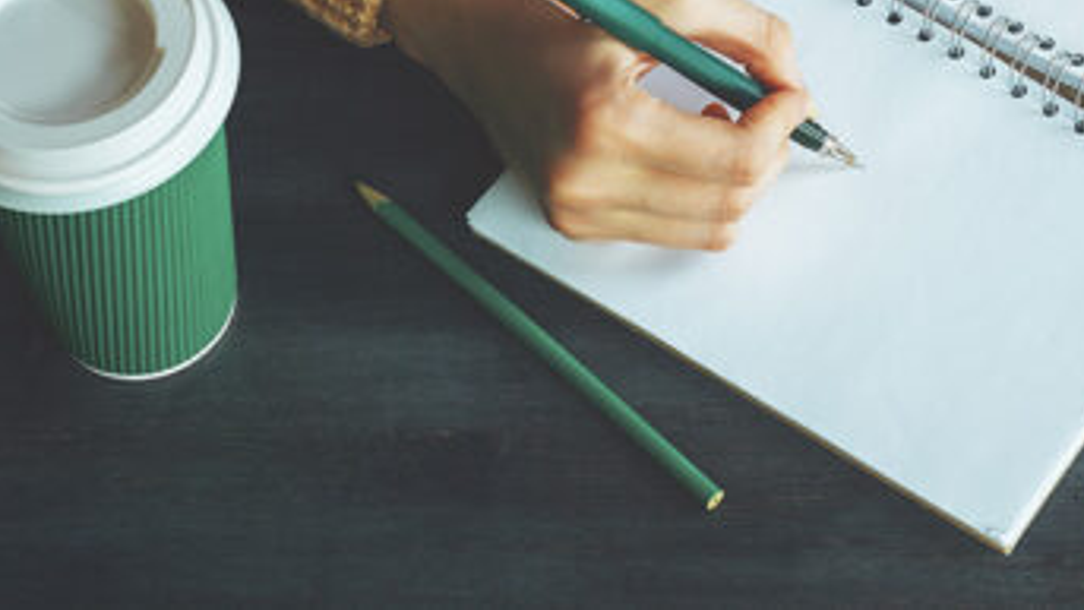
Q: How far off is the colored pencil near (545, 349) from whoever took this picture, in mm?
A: About 1067 millimeters.
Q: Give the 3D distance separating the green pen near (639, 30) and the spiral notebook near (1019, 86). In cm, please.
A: About 14.9 centimeters.
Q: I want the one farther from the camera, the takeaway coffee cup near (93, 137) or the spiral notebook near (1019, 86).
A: The spiral notebook.
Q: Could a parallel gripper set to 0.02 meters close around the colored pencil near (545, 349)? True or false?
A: True.
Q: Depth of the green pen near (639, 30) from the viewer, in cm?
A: About 104.7 centimeters.
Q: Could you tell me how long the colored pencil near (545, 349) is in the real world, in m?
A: About 0.160 meters.
